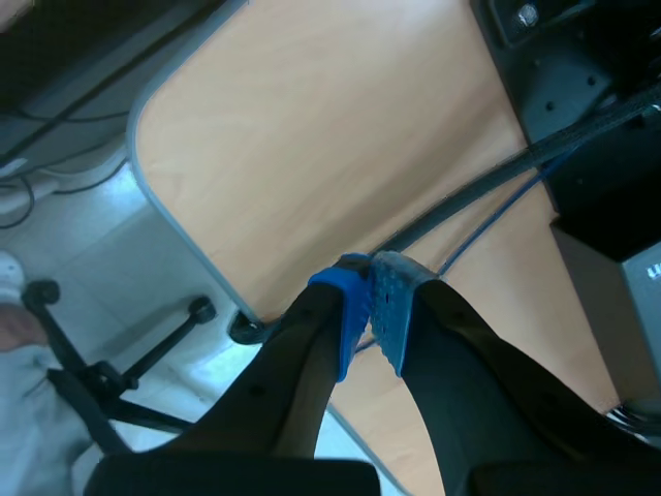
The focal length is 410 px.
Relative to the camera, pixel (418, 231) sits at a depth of 275 mm.
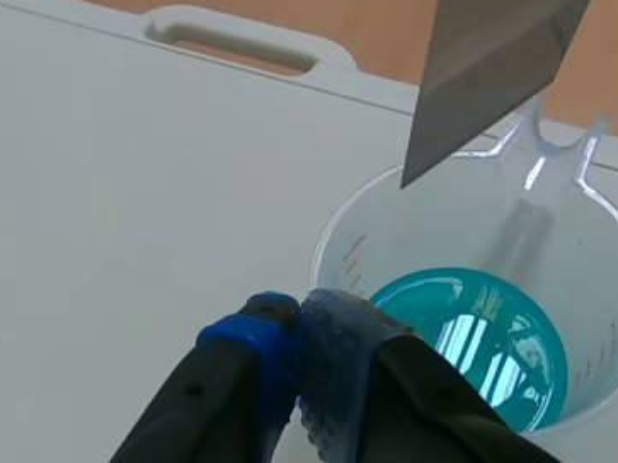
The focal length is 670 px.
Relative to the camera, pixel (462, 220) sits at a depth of 259 mm.
